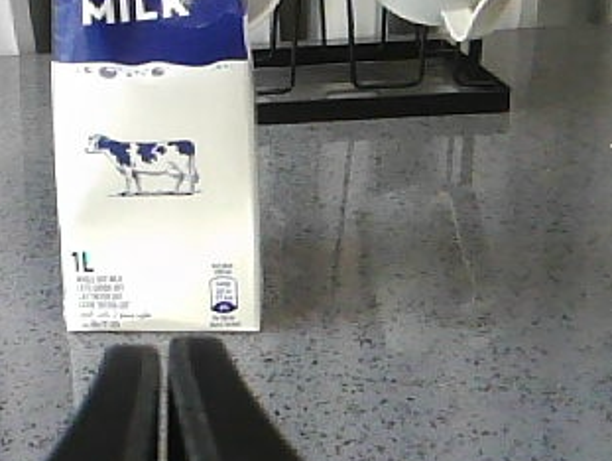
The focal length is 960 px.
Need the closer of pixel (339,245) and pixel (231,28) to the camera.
Pixel (231,28).
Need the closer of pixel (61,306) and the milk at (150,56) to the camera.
The milk at (150,56).
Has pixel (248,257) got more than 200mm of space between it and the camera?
Yep.
